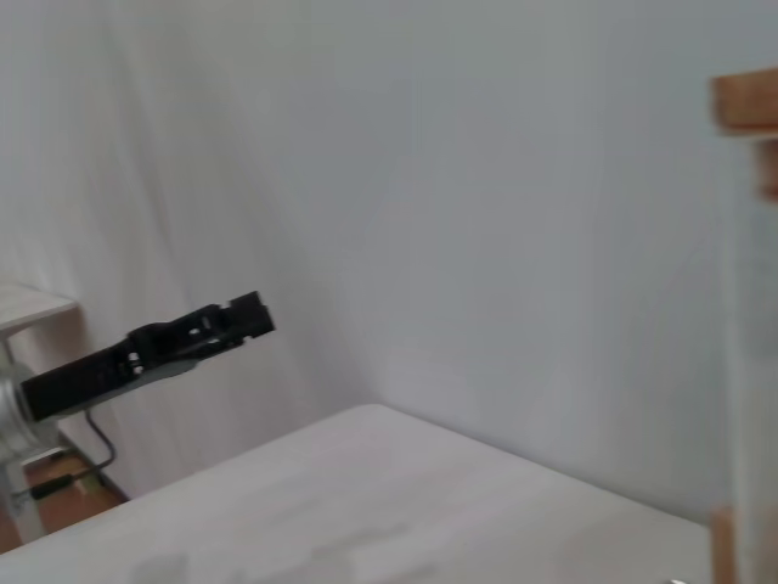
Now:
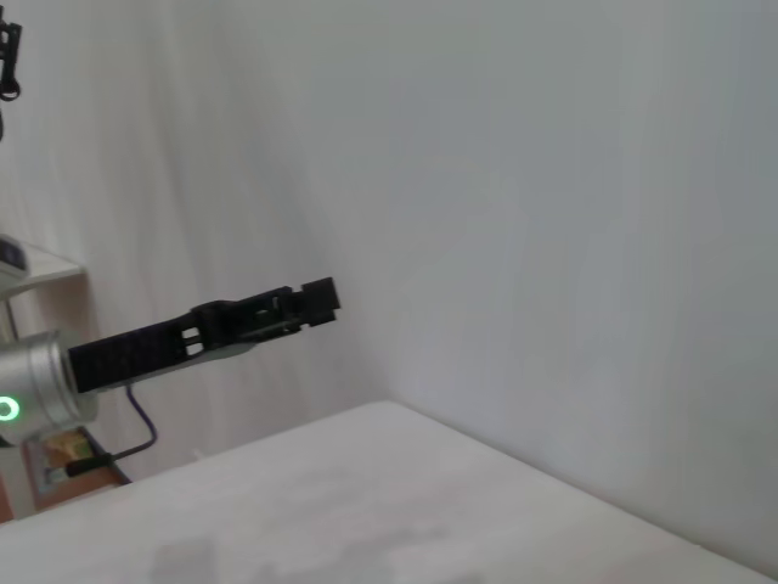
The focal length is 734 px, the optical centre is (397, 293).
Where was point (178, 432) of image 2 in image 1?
[180, 453]
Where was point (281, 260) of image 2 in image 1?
[261, 278]
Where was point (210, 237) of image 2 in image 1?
[193, 262]
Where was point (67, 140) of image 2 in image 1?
[50, 179]
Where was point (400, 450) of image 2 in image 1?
[383, 447]
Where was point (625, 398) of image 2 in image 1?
[580, 378]
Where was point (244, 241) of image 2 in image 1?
[225, 262]
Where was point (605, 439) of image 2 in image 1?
[567, 418]
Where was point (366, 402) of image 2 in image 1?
[352, 405]
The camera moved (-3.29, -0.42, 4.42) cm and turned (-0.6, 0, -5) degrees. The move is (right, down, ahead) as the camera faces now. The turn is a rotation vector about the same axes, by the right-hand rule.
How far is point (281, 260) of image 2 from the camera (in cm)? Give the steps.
Same point in image 1: (261, 278)
Lens distortion: small
Corrected for the turn = (261, 278) rotated by (0.6, 0, 5) degrees = (263, 259)
Parallax in x = 263 − 281 = -18 px
Pixels from centre = 263 − 397 = -134 px
Depth = (focal length × move right − pixels from centre × move ahead) ÷ parallax = (734 × (-3.29) − (-134) × 4.42) ÷ (-18) = (-2414.86 − (-592.28)) ÷ (-18) = -1822.58 ÷ (-18) = 101.3 cm
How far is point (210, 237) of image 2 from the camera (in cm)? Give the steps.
Same point in image 1: (193, 262)
Lens distortion: small
Corrected for the turn = (193, 262) rotated by (0.6, 0, 5) degrees = (197, 237)
Parallax in x = 197 − 210 = -13 px
Pixels from centre = 197 − 397 = -200 px
Depth = (focal length × move right − pixels from centre × move ahead) ÷ parallax = (734 × (-3.29) − (-200) × 4.42) ÷ (-13) = (-2414.86 − (-884)) ÷ (-13) = -1530.86 ÷ (-13) = 117.8 cm
